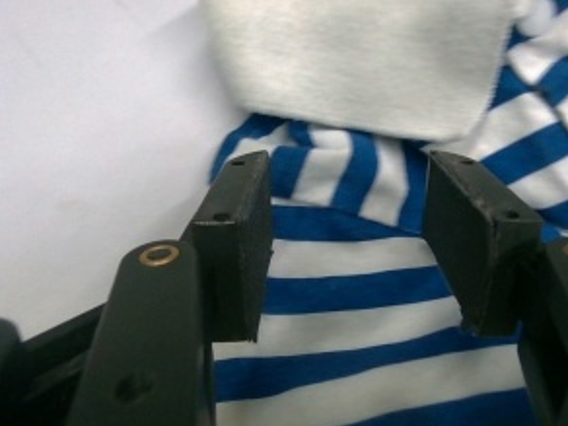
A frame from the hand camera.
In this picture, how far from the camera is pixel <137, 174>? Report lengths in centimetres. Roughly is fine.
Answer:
About 12 centimetres.
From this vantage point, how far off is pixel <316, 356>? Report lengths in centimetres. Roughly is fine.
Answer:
About 10 centimetres.
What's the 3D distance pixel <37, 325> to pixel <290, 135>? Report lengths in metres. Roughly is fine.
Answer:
About 0.08 metres.
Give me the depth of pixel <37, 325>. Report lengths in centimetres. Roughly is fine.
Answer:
About 10 centimetres.
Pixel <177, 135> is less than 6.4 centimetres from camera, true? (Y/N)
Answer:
N.
